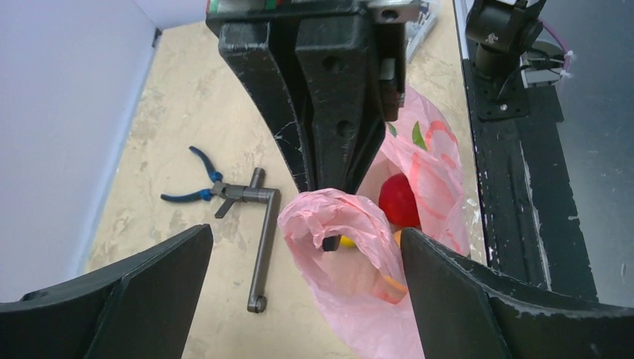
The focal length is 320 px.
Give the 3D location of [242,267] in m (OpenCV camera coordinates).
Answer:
(-0.128, 0.137, 0.518)

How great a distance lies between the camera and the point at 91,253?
615mm

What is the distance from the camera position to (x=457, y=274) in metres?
0.092

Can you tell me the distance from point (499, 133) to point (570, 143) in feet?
0.295

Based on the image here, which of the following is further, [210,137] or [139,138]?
[139,138]

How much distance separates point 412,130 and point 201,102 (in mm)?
527

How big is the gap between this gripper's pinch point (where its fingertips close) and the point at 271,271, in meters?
0.378

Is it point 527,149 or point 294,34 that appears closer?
point 294,34

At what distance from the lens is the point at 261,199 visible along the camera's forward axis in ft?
1.750

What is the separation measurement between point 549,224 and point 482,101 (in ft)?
0.683

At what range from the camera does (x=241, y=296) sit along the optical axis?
1.641ft

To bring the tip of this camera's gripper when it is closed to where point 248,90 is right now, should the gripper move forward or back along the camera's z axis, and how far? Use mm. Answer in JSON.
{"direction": "back", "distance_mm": 18}

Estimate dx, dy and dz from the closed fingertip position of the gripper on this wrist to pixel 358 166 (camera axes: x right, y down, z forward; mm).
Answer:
(28, -33, 29)

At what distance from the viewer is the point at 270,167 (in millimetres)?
578

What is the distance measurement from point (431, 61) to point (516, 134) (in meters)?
0.200

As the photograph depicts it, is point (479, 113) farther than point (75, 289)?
Yes

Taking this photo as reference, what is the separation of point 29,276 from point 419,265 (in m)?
0.703

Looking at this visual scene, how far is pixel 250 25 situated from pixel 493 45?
43.3 centimetres

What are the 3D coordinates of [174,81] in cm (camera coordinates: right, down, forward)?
(-34.3, -23.3, 74.2)

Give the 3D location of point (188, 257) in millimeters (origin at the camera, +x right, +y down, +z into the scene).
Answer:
(-51, 29, 122)

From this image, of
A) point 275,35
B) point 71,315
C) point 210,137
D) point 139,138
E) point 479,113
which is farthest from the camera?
point 139,138

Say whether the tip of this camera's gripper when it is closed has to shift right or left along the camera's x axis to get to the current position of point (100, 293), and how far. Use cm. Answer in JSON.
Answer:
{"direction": "left", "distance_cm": 4.4}

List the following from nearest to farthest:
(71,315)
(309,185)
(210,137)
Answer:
(71,315) → (309,185) → (210,137)

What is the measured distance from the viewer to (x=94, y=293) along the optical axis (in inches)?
2.89

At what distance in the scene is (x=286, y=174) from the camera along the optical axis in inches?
22.15

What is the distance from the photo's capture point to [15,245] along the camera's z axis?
20.99 inches

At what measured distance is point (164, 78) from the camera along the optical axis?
2.490ft
